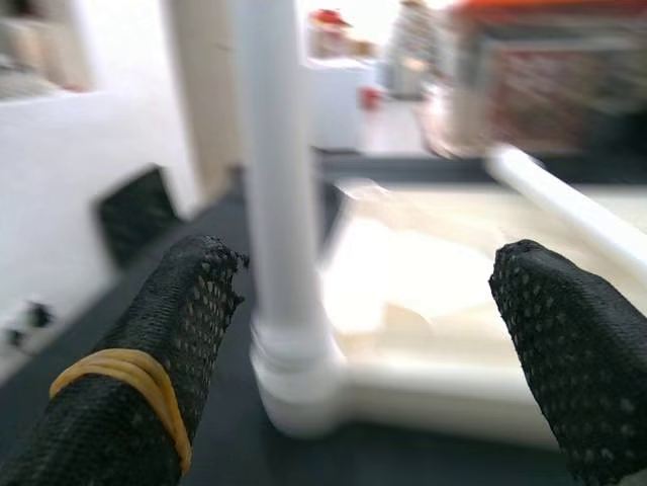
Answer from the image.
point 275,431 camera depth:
27.2 cm
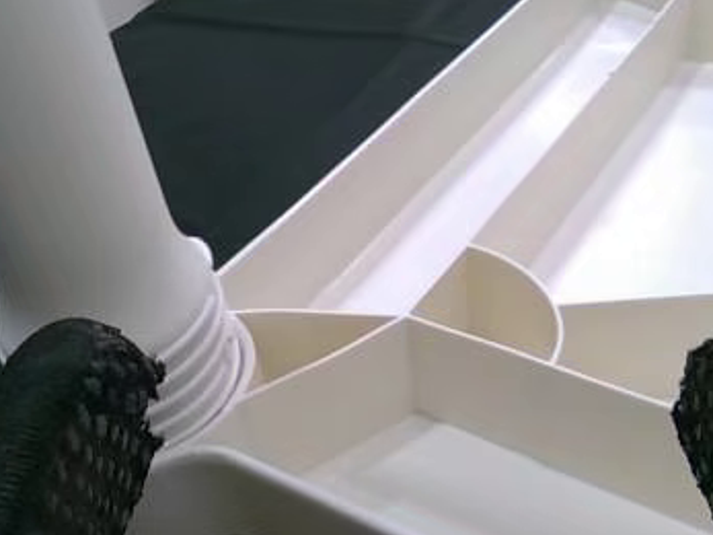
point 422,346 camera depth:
21.1 cm
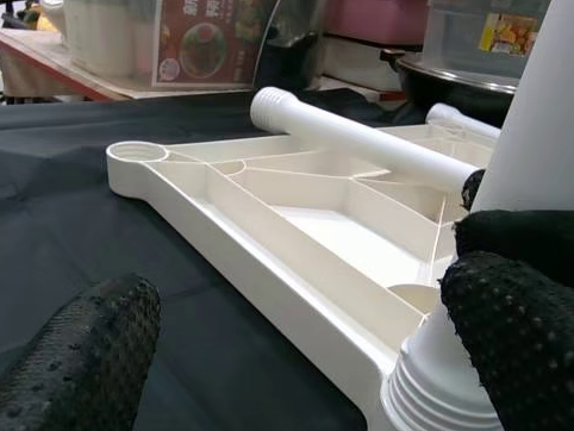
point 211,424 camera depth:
22.0 cm
